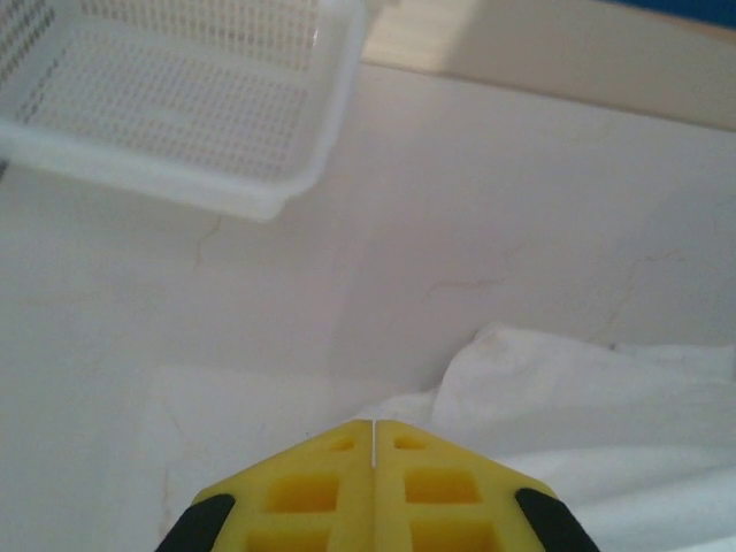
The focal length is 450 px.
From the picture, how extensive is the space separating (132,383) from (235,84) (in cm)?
32.2

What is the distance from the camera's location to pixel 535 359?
41.4cm

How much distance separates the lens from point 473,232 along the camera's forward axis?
46.5 cm

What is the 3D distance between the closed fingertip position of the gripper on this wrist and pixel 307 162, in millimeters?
278

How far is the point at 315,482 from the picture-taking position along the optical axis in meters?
0.072

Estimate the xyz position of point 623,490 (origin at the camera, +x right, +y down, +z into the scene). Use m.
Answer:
(0.214, 0.180, 0.375)

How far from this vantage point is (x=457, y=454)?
75 mm

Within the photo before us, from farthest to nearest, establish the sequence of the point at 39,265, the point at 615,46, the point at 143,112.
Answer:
1. the point at 615,46
2. the point at 143,112
3. the point at 39,265

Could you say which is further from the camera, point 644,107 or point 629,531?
point 644,107

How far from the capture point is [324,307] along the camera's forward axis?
1.310 ft

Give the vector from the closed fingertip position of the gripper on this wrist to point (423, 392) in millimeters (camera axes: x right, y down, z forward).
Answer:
(45, 64, 288)

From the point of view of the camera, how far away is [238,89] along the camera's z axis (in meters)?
0.481

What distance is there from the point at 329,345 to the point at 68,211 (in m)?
0.258

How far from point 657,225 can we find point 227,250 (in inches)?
18.76

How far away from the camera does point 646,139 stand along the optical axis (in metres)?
0.584

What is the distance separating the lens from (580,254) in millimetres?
479

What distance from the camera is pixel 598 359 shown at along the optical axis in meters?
0.427

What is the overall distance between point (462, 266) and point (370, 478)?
0.390 m

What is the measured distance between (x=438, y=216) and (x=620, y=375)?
0.757ft

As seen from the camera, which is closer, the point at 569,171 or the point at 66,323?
the point at 66,323

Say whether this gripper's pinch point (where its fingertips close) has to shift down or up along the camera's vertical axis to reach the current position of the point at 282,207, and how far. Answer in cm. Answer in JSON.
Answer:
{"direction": "up", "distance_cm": 10.0}

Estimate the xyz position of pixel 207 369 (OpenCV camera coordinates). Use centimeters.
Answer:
(-12.8, 7.5, 35.8)

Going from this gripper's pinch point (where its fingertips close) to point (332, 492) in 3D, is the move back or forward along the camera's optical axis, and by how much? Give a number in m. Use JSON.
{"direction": "back", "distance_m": 0.021}

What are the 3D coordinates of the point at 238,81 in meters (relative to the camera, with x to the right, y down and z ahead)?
(-0.141, -0.210, 0.487)

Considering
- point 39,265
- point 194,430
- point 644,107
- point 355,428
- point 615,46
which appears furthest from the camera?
point 644,107

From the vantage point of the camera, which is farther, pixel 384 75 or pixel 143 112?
pixel 384 75

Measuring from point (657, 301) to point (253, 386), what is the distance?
1.361 ft
